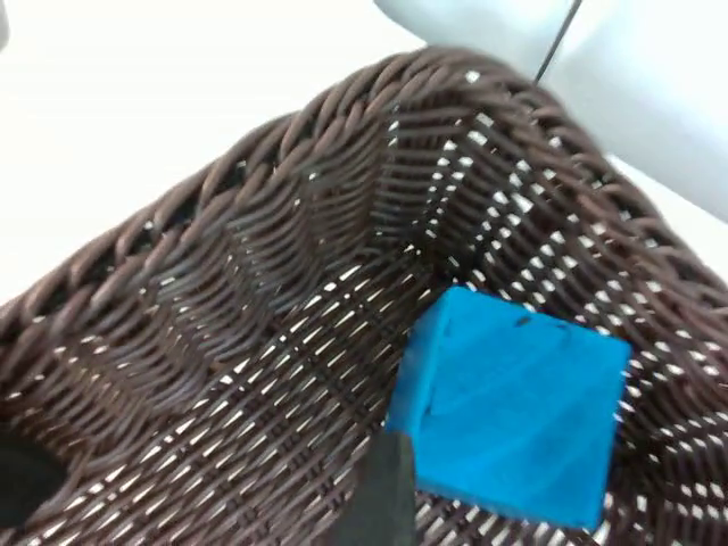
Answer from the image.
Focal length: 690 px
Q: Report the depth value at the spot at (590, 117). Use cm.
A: 39.9 cm
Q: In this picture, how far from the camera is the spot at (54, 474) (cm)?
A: 19.0 cm
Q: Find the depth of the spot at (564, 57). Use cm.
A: 37.2 cm
